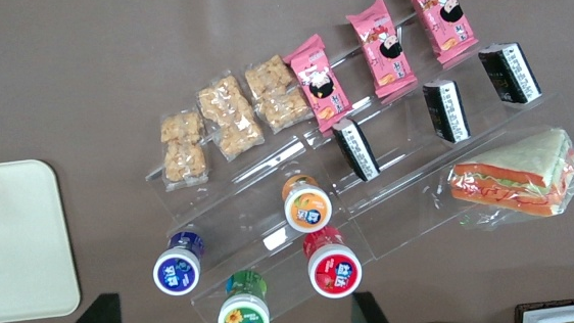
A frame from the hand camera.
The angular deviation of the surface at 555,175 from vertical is 50 degrees.
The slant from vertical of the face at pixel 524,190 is 26 degrees.
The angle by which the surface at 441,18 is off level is 0 degrees.
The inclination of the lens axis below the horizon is 80 degrees.
